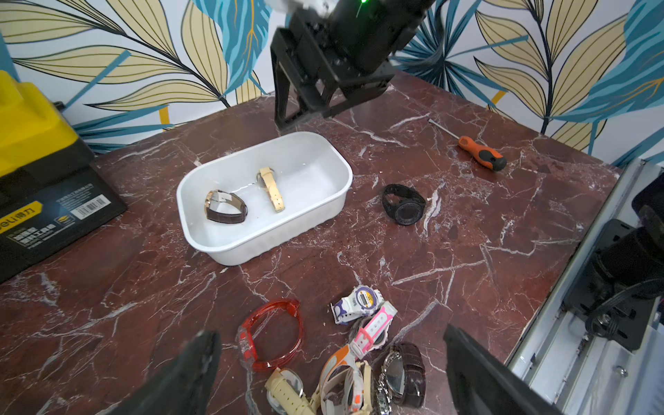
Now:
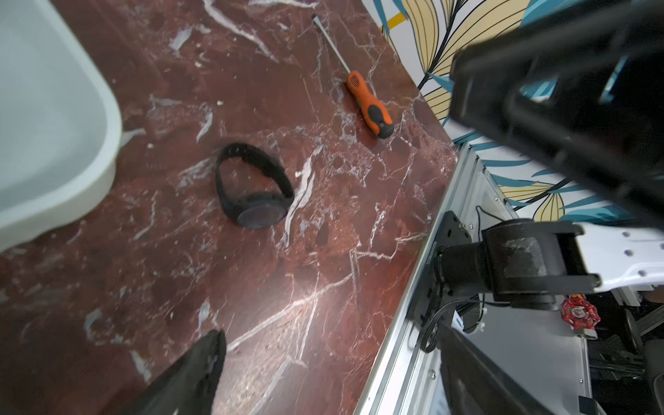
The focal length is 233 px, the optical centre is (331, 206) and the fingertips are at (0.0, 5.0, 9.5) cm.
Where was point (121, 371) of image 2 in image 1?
[350, 277]
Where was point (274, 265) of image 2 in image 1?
[419, 246]
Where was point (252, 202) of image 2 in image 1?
[402, 202]
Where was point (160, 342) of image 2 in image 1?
[363, 270]
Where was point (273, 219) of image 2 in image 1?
[414, 217]
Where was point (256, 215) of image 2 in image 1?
[405, 212]
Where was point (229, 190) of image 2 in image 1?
[390, 201]
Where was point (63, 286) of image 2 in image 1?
[330, 241]
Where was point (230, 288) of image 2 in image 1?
[394, 253]
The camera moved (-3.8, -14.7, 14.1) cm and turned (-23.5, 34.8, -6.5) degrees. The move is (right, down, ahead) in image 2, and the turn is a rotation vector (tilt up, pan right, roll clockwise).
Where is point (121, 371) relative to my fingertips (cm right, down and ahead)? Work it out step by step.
Same point in image 1: (350, 277)
Lens distortion: small
Without the rotation = (350, 277) rotated by (23.5, -34.8, 6.5) degrees = (192, 172)
Disparity in y = 172 - 371 = -199 px
Pixels from centre = 172 - 206 = -34 px
Depth = (focal length * move down - pixels from centre * move ahead) / disparity = (233 * (-14.7) - (-34) * 14.1) / (-199) = (-3425.1 - (-479.4)) / (-199) = -2945.7 / (-199) = 14.8 cm
Right of the camera: about -13.4 cm
Down from the camera: about 9.9 cm
Offset = (right, down, depth) - fingertips = (-13.4, 9.9, 14.8) - (0.0, 5.0, 9.5) = (-13.4, 4.9, 5.3) cm
Between the fingers? no
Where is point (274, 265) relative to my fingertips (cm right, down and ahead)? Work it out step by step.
Same point in image 1: (419, 246)
Lens distortion: small
Without the rotation = (419, 246) rotated by (23.5, -34.8, 6.5) degrees = (271, 148)
Disparity in y = 148 - 265 = -117 px
Pixels from centre = 148 - 206 = -58 px
Depth = (focal length * move down - pixels from centre * move ahead) / disparity = (233 * (-14.7) - (-58) * 14.1) / (-117) = (-3425.1 - (-817.8)) / (-117) = -2607.3 / (-117) = 22.3 cm
Right of the camera: about -5.5 cm
Down from the camera: about 5.3 cm
Offset = (right, down, depth) - fingertips = (-5.5, 5.3, 22.3) - (0.0, 5.0, 9.5) = (-5.5, 0.3, 12.8) cm
Between the fingers? no
